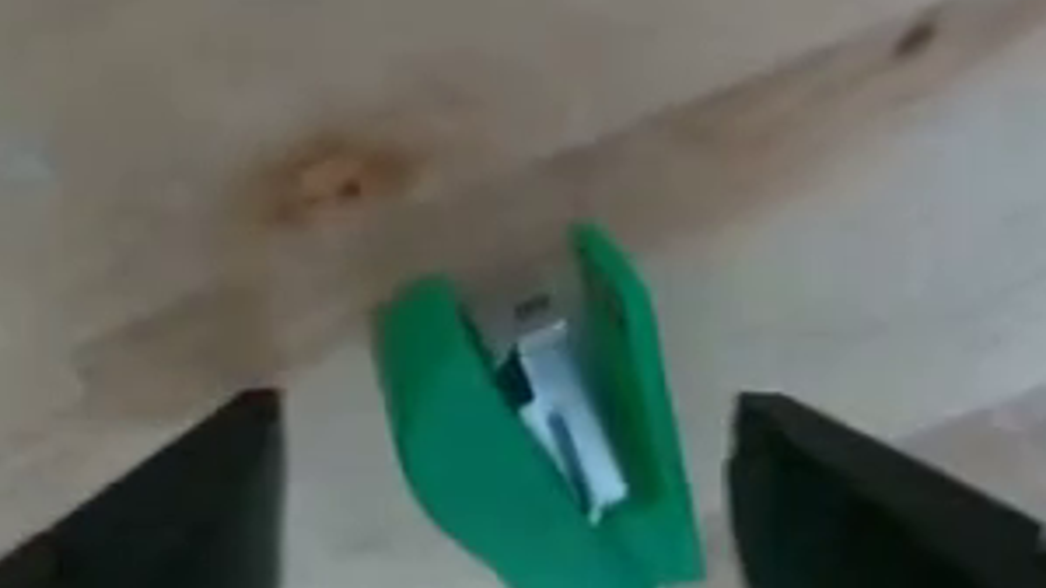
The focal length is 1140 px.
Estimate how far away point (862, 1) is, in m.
0.11
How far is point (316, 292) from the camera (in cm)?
11.6
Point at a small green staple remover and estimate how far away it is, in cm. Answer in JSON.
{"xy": [529, 404], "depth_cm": 11.2}
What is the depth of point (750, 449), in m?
0.10
